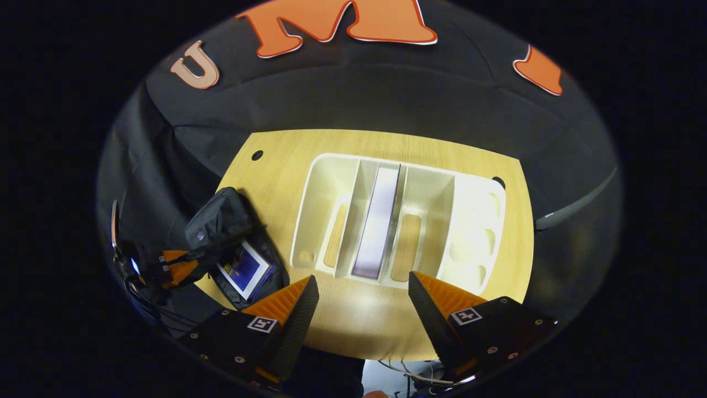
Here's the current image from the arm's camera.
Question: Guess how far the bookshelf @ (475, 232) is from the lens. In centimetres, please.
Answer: Around 23.8 centimetres

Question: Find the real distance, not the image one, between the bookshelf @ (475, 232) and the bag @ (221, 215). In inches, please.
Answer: Around 24.8 inches

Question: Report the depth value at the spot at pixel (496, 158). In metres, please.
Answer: Around 0.439 metres

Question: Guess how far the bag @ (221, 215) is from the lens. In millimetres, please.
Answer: Around 430 millimetres

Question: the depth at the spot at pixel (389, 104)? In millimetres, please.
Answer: Around 370 millimetres

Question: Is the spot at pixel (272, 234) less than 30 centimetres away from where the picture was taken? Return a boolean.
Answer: False

